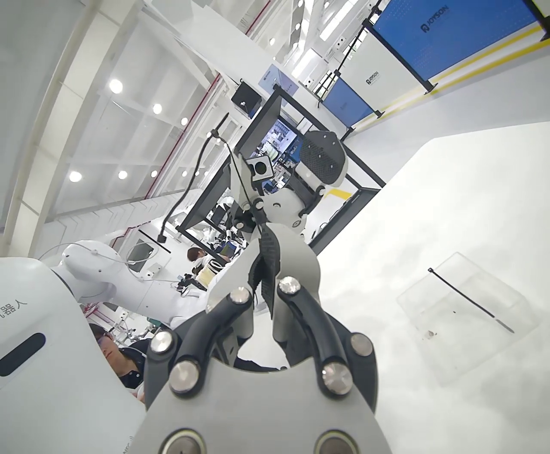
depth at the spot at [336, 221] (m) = 1.24
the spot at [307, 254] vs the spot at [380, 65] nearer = spot at [307, 254]
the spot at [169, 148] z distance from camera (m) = 4.61
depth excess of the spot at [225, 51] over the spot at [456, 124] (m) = 1.22
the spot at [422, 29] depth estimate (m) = 2.03
